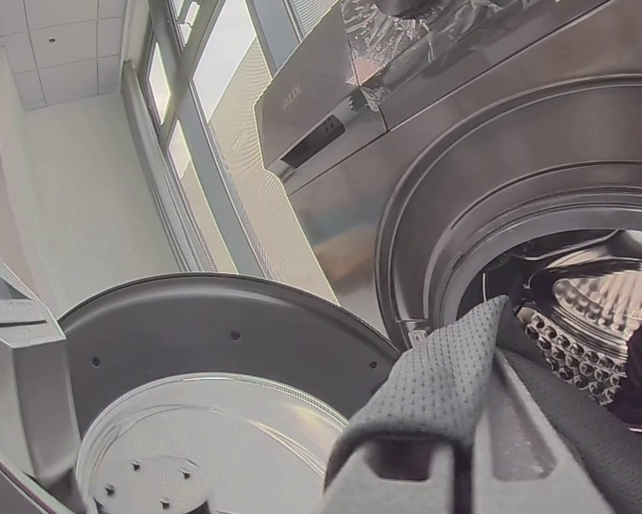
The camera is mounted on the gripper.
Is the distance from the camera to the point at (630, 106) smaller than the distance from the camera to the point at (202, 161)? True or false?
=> true
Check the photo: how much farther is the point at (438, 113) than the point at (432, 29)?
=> about 3.5 centimeters
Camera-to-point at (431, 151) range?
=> about 23.6 centimeters
